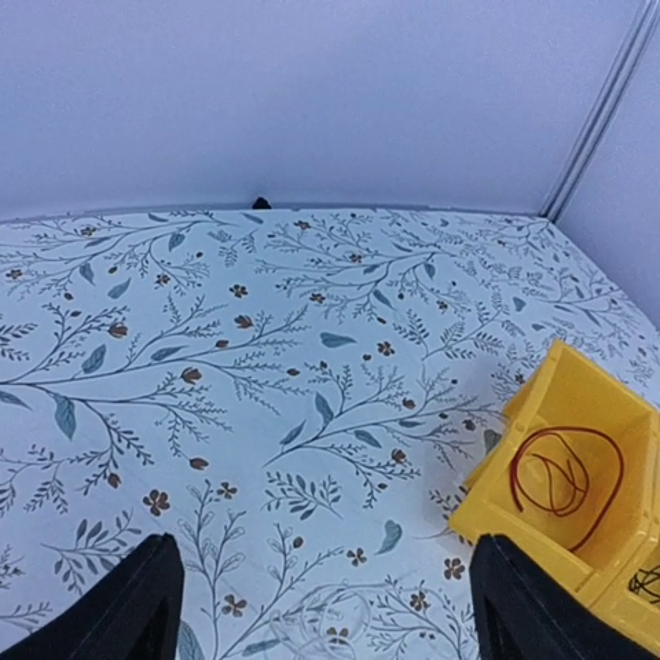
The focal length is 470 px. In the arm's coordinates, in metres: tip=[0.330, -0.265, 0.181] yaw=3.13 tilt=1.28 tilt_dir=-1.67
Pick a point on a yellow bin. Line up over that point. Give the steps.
Yellow bin: at (569, 392)
Spot straight below the gripper: (237, 651)
Offset right in the image: about 0.250 m
Offset up in the image: about 0.192 m
Image right, in the arm's axes = (cos(yaw), sin(yaw)) = (cos(3.13), sin(3.13)) = (-1.000, 0.012)
Image up, in the arm's axes = (-sin(yaw), cos(yaw)) = (-0.012, -1.000)
Move = offset right * image right + offset up * image up = 0.250 * (-1.000, 0.012) + 0.192 * (-0.012, -1.000) = (-0.252, -0.189) m
New position = tip + move = (0.330, -0.265) + (-0.252, -0.189) = (0.078, -0.454) m
Distance to move = sqrt((-0.252)^2 + (-0.189)^2) = 0.315 m
Already lined up (within 0.02 m)? 0.315 >= 0.02, so no
